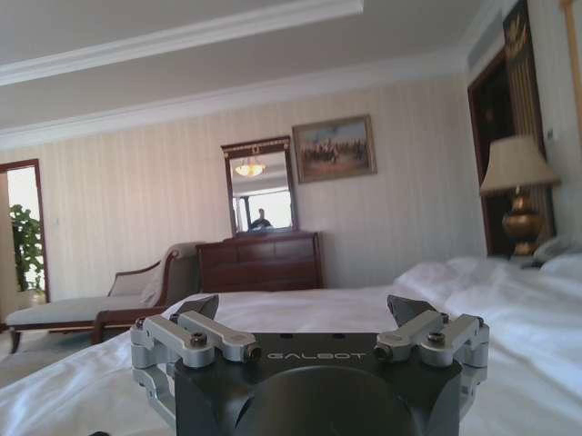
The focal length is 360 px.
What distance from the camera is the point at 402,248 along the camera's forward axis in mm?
3479

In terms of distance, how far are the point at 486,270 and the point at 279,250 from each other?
201.0 centimetres

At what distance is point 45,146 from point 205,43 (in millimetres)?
2624

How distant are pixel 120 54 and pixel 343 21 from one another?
5.971 feet

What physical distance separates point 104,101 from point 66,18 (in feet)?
4.11

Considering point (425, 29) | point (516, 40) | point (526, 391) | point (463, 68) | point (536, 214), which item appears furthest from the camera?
point (463, 68)

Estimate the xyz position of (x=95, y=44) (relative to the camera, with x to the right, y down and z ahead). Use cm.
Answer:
(-155.3, -142.3, 285.9)

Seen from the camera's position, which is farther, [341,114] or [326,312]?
[341,114]

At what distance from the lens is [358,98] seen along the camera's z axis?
3570 mm

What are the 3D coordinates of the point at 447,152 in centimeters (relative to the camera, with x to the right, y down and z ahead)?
(155.4, -65.8, 341.9)

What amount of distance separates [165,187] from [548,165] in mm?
3400

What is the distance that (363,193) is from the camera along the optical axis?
355.2 cm

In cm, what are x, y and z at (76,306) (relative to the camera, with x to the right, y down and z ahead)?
(-204.5, 84.4, 344.1)

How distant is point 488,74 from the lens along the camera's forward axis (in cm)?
286.7

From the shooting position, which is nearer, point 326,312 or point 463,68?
point 326,312

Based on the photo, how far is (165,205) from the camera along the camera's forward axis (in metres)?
3.90

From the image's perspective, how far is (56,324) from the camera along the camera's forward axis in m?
3.36

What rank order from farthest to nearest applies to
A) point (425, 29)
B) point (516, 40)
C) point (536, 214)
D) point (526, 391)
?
point (425, 29), point (516, 40), point (536, 214), point (526, 391)

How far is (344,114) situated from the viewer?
11.790 ft

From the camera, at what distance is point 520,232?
2.11m

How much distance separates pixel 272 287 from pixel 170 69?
7.108 ft

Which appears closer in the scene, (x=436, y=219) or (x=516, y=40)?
(x=516, y=40)

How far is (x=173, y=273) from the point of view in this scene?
3.18 metres
